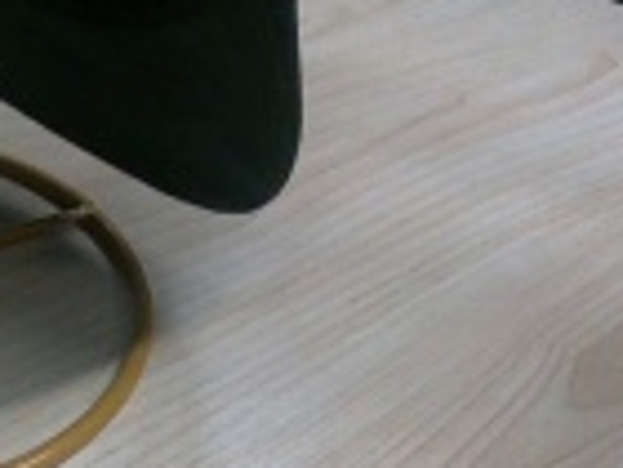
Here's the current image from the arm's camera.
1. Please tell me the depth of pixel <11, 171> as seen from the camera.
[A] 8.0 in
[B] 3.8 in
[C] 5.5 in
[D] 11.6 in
[D] 11.6 in
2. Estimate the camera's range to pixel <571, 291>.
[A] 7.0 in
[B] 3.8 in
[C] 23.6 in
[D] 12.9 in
[D] 12.9 in
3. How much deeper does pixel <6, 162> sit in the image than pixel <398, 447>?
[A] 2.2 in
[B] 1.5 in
[A] 2.2 in
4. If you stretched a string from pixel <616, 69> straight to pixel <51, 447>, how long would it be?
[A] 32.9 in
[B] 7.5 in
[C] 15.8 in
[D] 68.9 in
[C] 15.8 in
